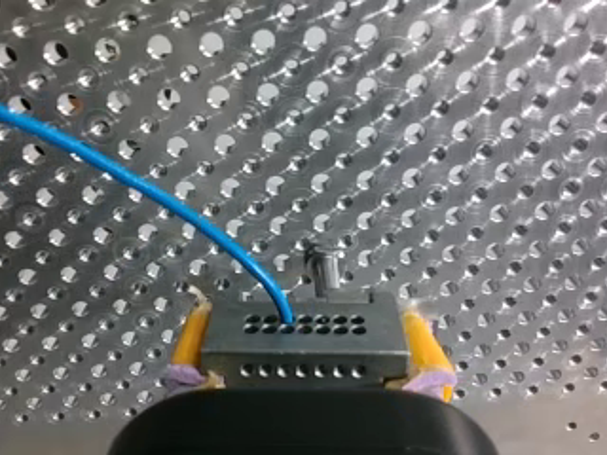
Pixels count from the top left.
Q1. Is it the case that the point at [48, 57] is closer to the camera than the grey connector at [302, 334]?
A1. No

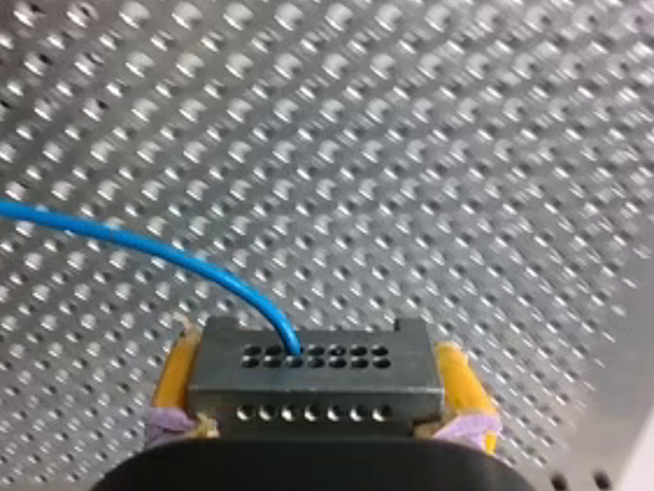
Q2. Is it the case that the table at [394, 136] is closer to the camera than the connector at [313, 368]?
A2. No

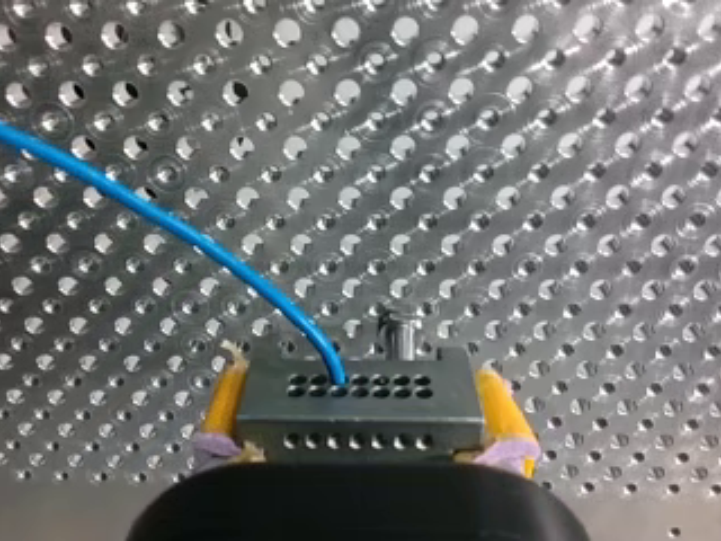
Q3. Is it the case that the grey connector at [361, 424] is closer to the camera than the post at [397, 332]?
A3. Yes

